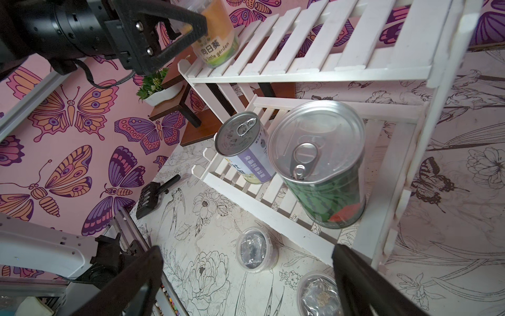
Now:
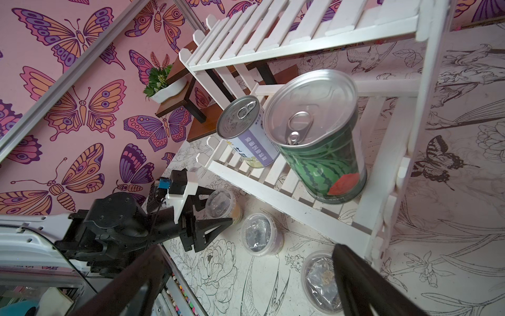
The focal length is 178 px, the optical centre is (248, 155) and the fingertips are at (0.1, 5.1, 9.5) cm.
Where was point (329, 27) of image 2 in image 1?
[339, 63]
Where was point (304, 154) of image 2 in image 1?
[310, 189]
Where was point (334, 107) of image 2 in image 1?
[342, 144]
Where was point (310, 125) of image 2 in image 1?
[316, 160]
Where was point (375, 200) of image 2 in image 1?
[375, 227]
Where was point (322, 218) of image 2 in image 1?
[320, 243]
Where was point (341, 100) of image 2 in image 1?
[348, 137]
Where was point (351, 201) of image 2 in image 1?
[350, 226]
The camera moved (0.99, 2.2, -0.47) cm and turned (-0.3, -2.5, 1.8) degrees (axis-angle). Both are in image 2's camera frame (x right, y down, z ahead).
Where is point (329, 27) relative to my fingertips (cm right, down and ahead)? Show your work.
In image 1: (339, 63)
Lens distortion: small, but non-square pixels can throw off triangulation
Depth by eye ≈ 13.0 cm
Right of the camera ≈ 6.0 cm
Down from the camera ≈ -8.7 cm
From the fingertips = (right, down, depth) − fingertips = (6.0, -8.7, 13.0) − (0.1, 5.1, 9.5) = (5.9, -13.8, 3.5) cm
Between the fingers? no
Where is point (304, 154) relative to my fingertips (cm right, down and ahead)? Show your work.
In image 1: (310, 189)
Lens distortion: small
Without the rotation = (310, 189) rotated by (0.3, 2.5, -1.8) degrees = (320, 186)
Disparity in y = 186 − 154 = 32 px
Pixels from centre = 186 − 155 = 31 px
Depth = (focal length × move down − pixels from centre × move ahead) / disparity = (178 × 2.2 − 31 × (-0.47)) / 32 = (391.6 − (-14.57)) / 32 = 406.17 / 32 = 12.7 cm
Right of the camera = (x − centre x) × depth / focal length = (304 − 248) × 12.7 / 178 = 4.0 cm
Down from the camera = (y − centre y) × depth / focal length = (154 − 155) × 12.7 / 178 = -0.1 cm
From the fingertips = (right, down, depth) − fingertips = (4.0, -0.1, 12.7) − (0.1, 5.1, 9.5) = (3.9, -5.2, 3.2) cm
Between the fingers? no
